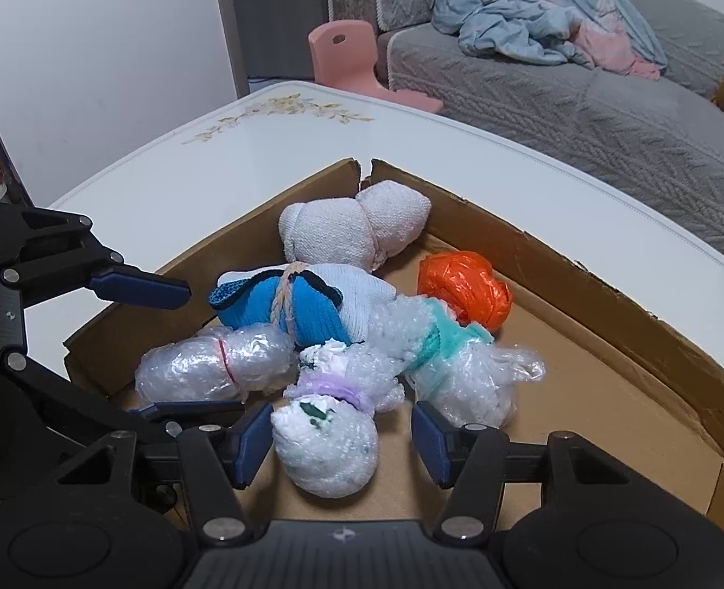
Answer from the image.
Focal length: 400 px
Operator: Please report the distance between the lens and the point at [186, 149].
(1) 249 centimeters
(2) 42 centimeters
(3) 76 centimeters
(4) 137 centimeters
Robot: (2)
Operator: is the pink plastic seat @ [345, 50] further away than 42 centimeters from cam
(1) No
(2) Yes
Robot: (2)
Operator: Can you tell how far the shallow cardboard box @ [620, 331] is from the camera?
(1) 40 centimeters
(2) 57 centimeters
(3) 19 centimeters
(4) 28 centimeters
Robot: (3)
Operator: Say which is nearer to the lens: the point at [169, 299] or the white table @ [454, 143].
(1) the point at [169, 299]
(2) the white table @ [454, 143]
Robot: (1)
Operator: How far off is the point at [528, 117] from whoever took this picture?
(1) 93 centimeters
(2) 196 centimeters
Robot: (1)
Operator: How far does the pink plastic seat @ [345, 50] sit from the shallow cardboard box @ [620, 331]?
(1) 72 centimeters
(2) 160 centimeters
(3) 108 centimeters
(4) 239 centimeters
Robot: (3)
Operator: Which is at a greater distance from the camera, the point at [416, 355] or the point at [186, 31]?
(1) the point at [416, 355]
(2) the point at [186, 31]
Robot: (2)
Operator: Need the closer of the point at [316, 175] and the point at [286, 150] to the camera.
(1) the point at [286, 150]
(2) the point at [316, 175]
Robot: (2)
